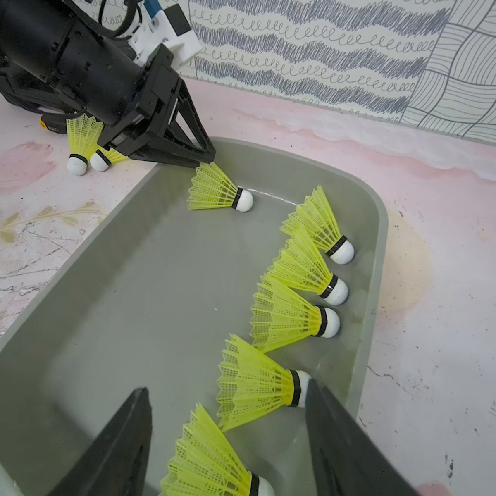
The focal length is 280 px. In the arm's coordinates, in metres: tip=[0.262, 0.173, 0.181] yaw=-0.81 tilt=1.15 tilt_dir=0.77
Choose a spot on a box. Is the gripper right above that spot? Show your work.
Box: pixel (164, 281)
Where the gripper would land: (231, 445)
Offset right in the picture ~ -0.074 m
Offset up in the picture ~ 0.142 m
Picture right, in the arm's axes = (cos(yaw), sin(yaw)) = (cos(-0.81), sin(-0.81)) = (0.689, -0.724)
Picture up, in the arm's axes = (-sin(yaw), cos(yaw)) = (0.724, 0.689)
Move = offset right * picture right + offset up * picture up = -0.074 * (0.689, -0.724) + 0.142 * (0.724, 0.689) = (0.052, 0.151) m
Target = tip + move = (0.262, 0.173) + (0.052, 0.151) = (0.314, 0.324) m
Length of the move = sqrt(0.052**2 + 0.151**2) = 0.160 m
Lined up (within 0.02 m)? 0.160 >= 0.02, so no
